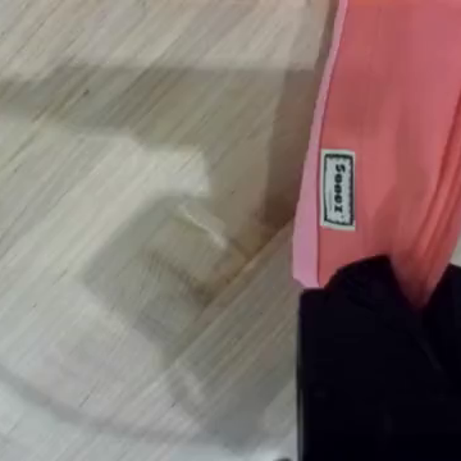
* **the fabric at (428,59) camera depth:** 0.17m
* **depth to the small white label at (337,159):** 0.20m
